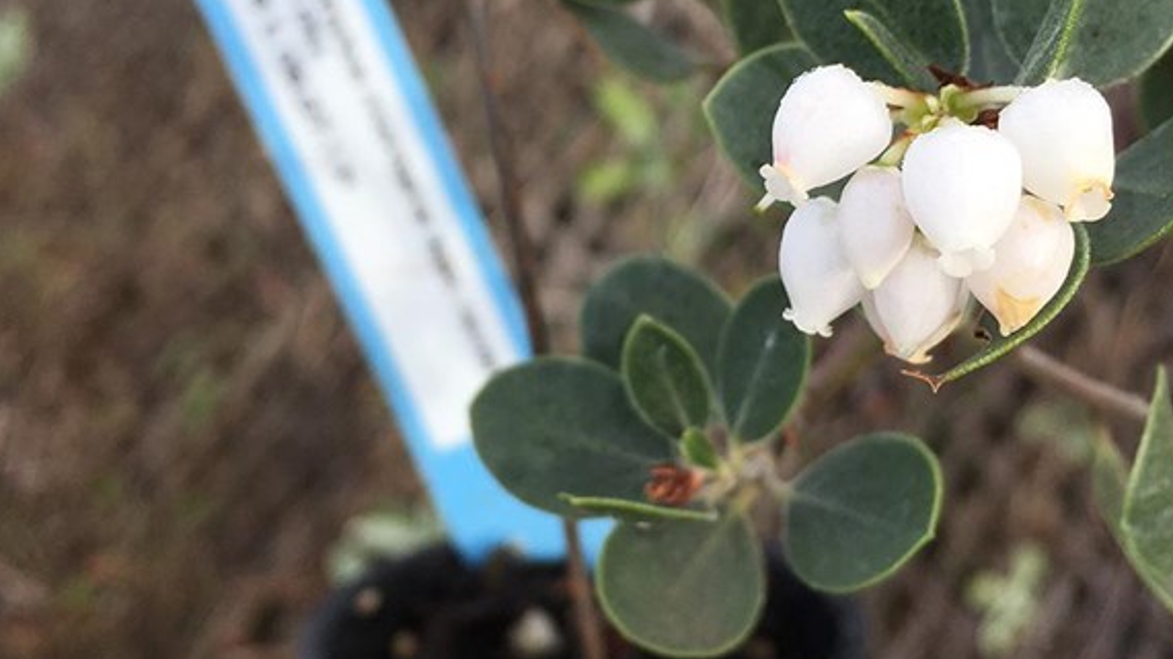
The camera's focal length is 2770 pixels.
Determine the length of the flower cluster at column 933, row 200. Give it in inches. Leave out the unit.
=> 1.2
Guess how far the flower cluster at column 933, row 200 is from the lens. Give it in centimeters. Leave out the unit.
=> 24.7
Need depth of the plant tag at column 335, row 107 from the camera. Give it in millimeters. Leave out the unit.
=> 372
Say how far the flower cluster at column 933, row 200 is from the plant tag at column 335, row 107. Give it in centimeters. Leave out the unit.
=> 14.2
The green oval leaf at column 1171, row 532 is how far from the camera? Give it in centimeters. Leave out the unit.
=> 28.4
